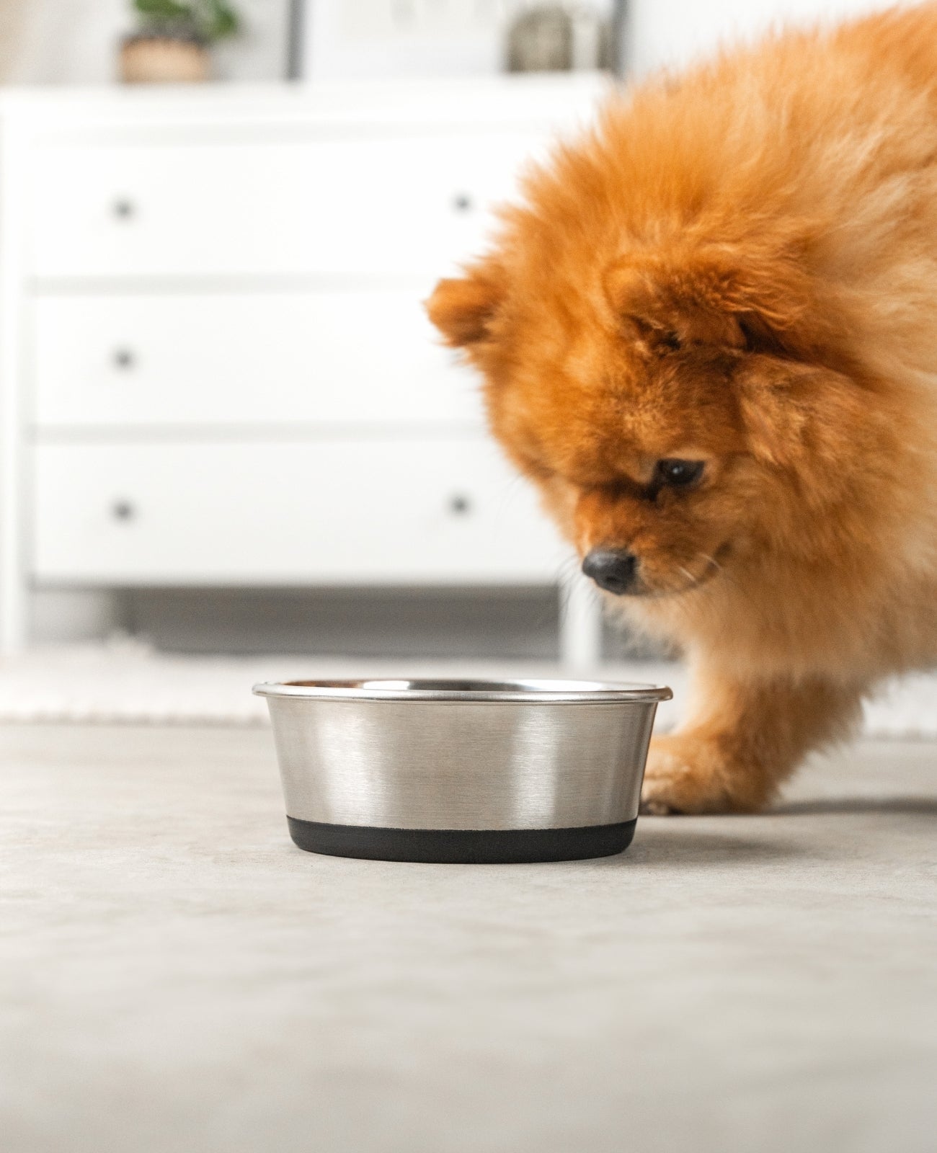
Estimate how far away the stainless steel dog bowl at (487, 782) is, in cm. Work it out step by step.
Edge pixels: (253, 691), (671, 691)
Real size ≈ 30.7 cm
Size in pixels = 671 - 253 = 418 px
Focal length ≈ 1390 px
Distance = focal length * real size / size in pixels = 1390 * 30.7 / 418 = 102.1 cm
